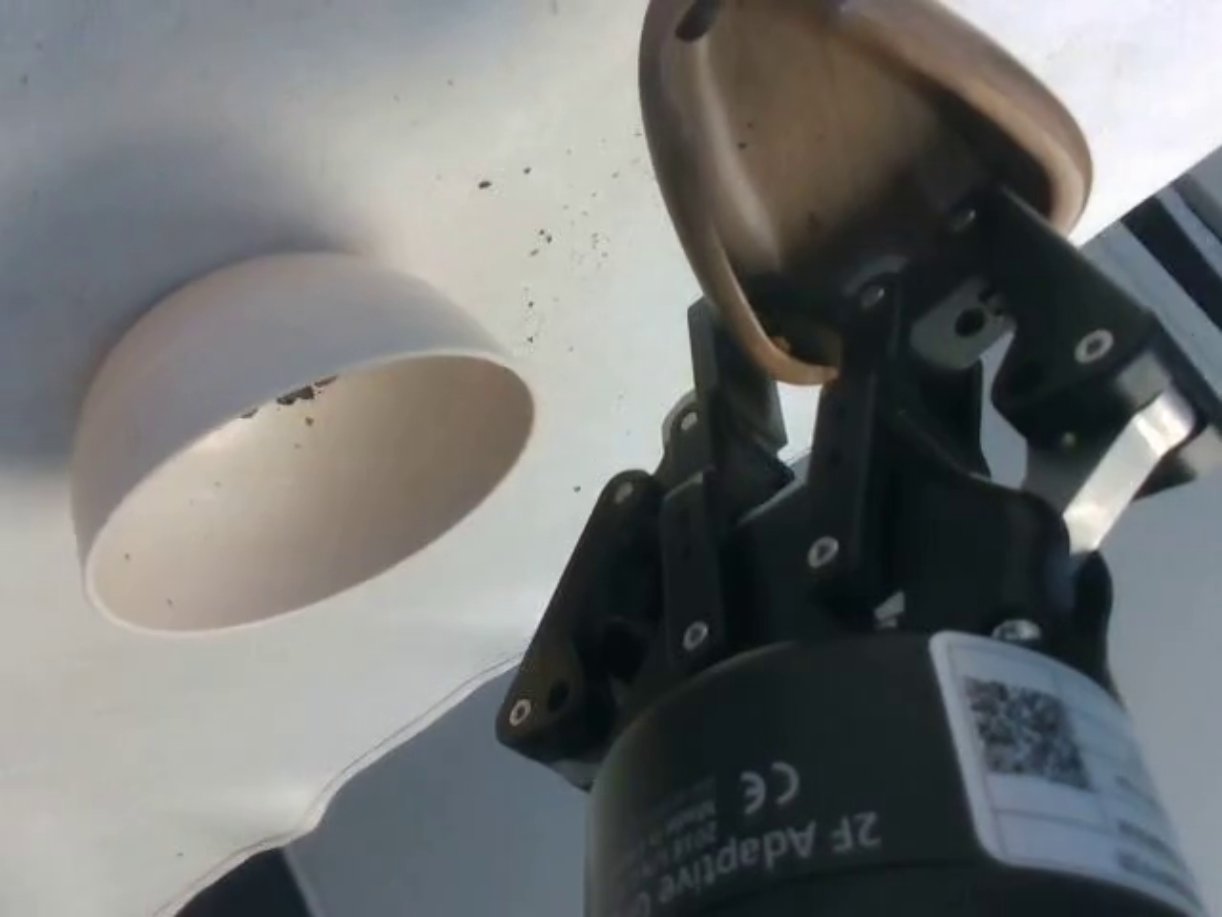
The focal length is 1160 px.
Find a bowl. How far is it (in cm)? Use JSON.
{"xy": [306, 459], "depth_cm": 34.9}
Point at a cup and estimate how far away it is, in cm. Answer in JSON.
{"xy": [860, 136], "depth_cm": 19.6}
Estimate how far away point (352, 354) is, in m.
0.26
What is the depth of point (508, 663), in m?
0.70
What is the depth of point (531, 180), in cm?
32.1
